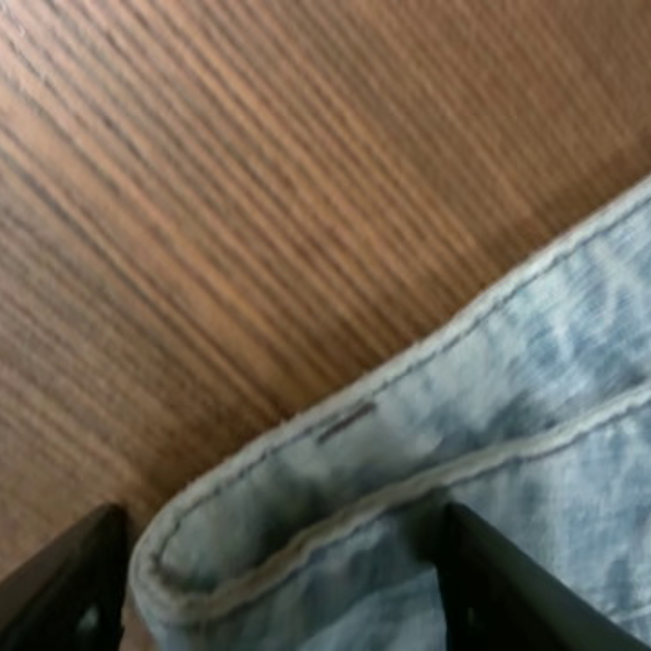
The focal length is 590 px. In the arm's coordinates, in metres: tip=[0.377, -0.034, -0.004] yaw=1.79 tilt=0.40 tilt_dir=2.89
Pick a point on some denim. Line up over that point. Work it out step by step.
Denim: at (624, 407)
Going straight down, the gripper lands at: (278, 530)
Offset right in the image: about 0.066 m
Offset up in the image: about 0.018 m
Image right, in the arm's axes = (cos(yaw), sin(yaw)) = (cos(1.79), sin(1.79)) = (-0.217, 0.976)
Image up, in the arm's axes = (-sin(yaw), cos(yaw)) = (-0.976, -0.217)
Move = offset right * image right + offset up * image up = 0.066 * (-0.217, 0.976) + 0.018 * (-0.976, -0.217) = (-0.032, 0.061) m
New position = tip + move = (0.377, -0.034) + (-0.032, 0.061) = (0.345, 0.027) m
Length of the move = sqrt((-0.032)^2 + 0.061^2) = 0.069 m
Already lined up (within 0.02 m)? 0.069 >= 0.02, so no
